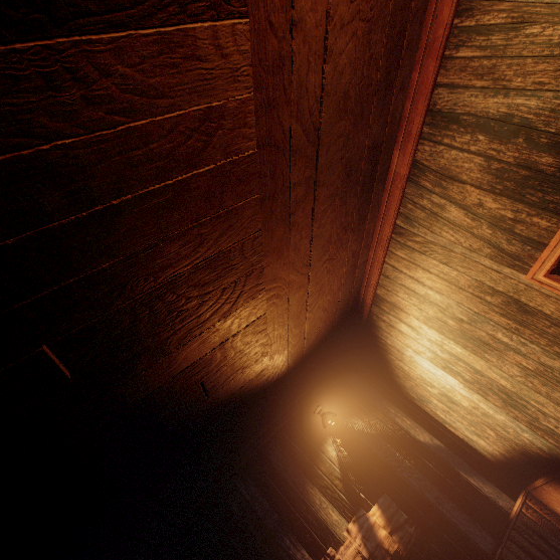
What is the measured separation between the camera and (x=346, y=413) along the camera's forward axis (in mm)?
5130

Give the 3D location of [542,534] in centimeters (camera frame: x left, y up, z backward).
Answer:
(-332, -323, -392)

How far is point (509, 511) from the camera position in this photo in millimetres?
4134

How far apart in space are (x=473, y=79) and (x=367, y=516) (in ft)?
16.3

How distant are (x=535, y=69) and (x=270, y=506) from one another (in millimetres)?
5309

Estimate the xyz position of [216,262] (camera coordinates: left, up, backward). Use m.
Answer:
(0.47, 0.12, -2.40)

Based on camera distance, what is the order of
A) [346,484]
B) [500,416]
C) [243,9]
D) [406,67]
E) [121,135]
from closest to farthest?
[121,135] → [243,9] → [406,67] → [500,416] → [346,484]

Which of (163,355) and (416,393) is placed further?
(416,393)

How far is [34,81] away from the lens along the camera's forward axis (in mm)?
1254

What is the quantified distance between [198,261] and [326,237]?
1520 millimetres

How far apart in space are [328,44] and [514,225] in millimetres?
2259

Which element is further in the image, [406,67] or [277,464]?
[277,464]

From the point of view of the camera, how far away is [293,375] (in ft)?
15.2

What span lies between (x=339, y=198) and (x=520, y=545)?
15.7 feet

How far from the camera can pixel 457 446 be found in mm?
4736

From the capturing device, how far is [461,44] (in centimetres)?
266

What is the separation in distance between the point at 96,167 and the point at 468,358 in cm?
438

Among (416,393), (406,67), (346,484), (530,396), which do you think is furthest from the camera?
(416,393)

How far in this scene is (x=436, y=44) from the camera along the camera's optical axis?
270cm

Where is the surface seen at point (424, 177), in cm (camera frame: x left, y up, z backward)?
(-150, 106, -338)

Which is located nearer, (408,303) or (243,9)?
(243,9)

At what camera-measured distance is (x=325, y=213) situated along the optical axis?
3093 mm

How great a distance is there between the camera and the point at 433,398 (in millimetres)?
4866
